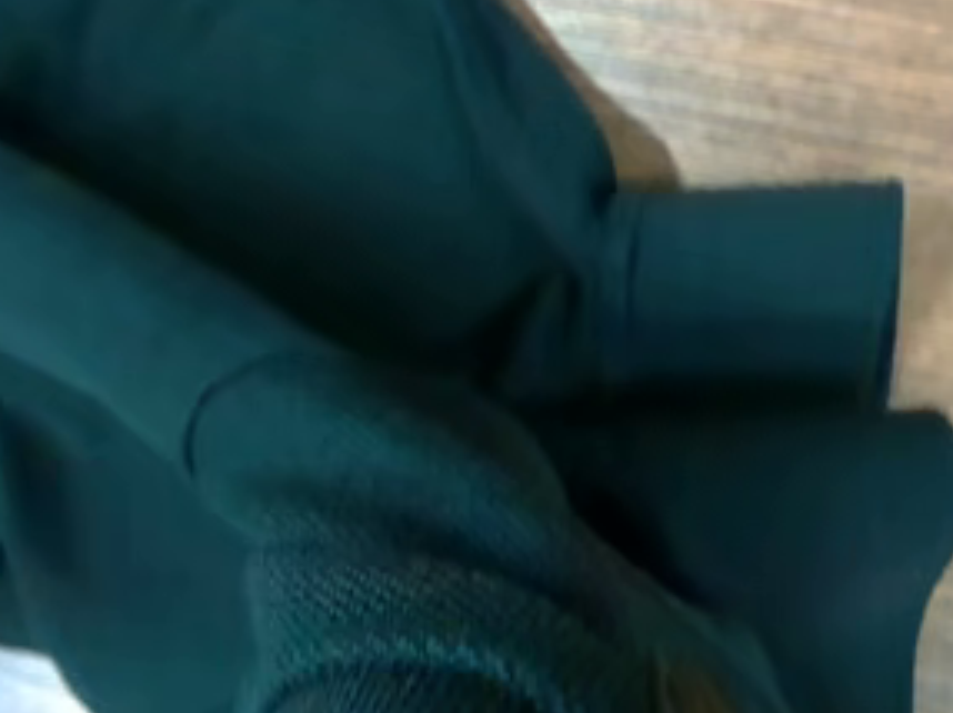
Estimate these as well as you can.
* **true width of the ribbed hem located at (751, 268):** 4.6 cm
* **the ribbed hem located at (751, 268) depth estimate:** 25.0 cm
* **the ribbed hem located at (751, 268) max extent:** 6.8 cm
